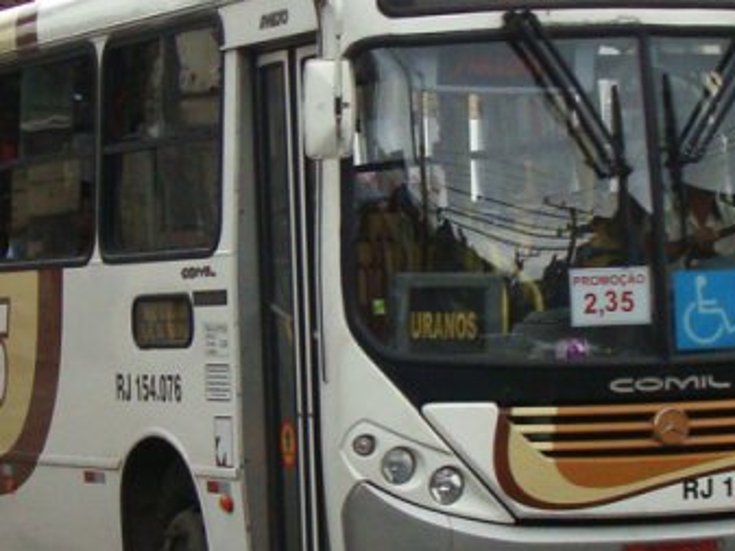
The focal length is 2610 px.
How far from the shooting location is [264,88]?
36.2 ft

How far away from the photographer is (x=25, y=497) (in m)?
13.3

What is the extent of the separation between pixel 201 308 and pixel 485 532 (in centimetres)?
201

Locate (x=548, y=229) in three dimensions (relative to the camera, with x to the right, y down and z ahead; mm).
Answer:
(698, -177, 10087)

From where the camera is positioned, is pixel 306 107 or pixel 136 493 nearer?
pixel 306 107

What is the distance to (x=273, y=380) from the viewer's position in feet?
35.7

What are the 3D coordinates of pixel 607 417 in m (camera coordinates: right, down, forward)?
(0.92, 0.54, 10.01)

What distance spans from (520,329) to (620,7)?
1371 millimetres

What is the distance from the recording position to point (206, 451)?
36.8ft

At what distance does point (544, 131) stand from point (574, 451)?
1.25 m

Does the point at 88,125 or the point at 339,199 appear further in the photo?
the point at 88,125

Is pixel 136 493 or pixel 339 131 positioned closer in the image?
pixel 339 131

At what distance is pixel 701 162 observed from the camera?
1028cm

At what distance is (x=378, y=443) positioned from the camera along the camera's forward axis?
32.7ft

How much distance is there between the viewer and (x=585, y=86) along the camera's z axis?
1023cm

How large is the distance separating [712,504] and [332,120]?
2088 millimetres

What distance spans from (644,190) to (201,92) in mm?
2250

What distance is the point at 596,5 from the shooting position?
1033cm

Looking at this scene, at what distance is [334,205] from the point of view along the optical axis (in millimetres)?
10140

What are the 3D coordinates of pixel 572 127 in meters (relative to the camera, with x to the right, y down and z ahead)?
(0.80, -0.58, 10.17)

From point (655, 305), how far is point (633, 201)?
42 centimetres
